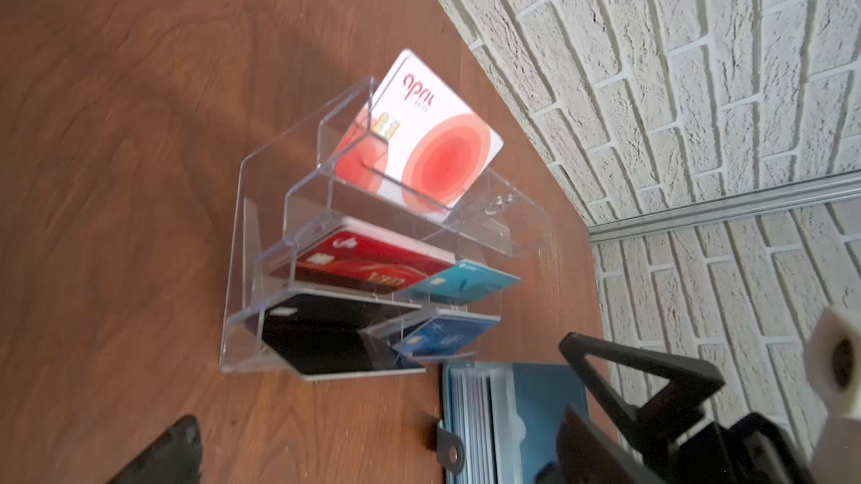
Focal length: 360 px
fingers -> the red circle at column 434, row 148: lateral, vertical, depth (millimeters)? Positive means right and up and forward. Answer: +28, +38, +111
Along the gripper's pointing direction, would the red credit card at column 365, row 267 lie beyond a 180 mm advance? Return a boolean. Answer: false
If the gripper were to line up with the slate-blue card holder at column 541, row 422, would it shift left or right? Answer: right
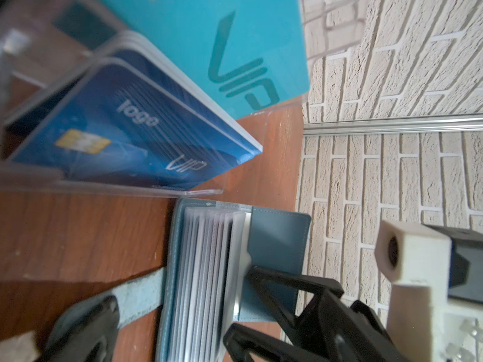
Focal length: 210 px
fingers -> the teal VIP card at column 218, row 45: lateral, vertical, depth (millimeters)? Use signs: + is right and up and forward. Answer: +1, +96, +14
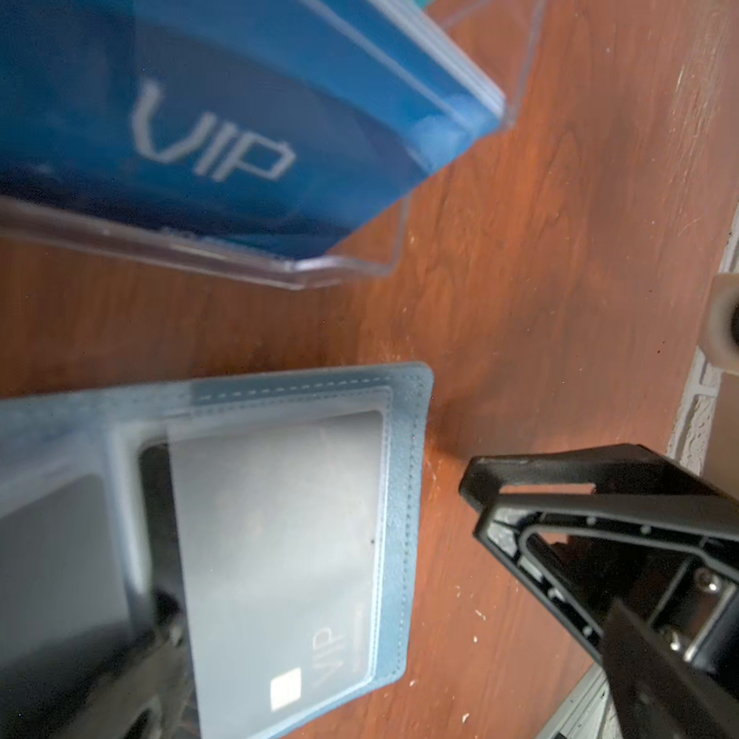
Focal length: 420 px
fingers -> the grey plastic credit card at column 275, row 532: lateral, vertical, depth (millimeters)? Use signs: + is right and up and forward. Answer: -30, +7, +22
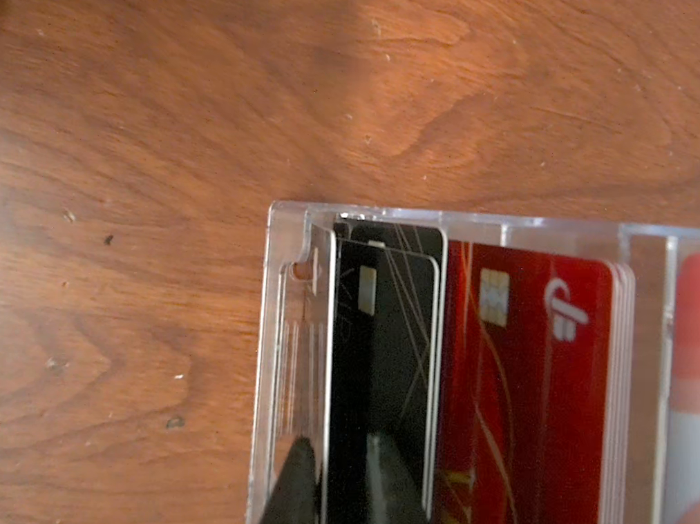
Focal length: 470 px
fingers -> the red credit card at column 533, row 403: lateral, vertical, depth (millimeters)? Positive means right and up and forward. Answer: +39, +11, +4
